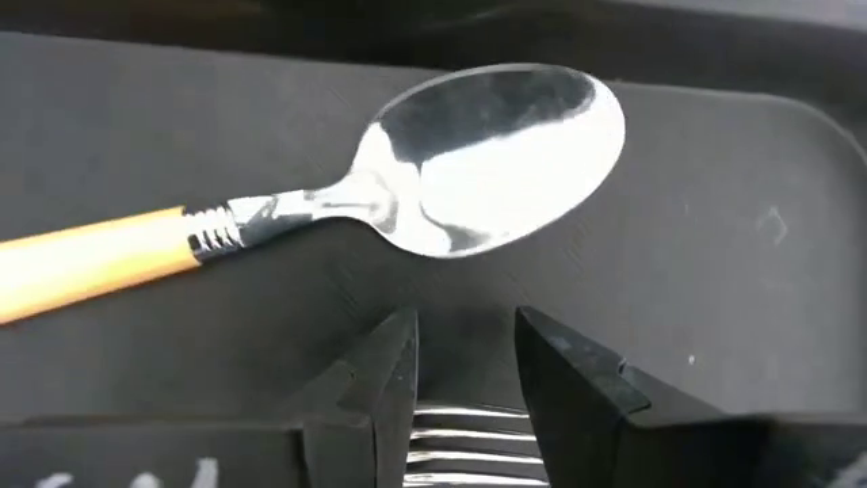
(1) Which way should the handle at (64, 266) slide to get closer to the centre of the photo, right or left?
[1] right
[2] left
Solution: [1] right
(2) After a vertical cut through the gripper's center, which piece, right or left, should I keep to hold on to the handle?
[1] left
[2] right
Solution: [1] left
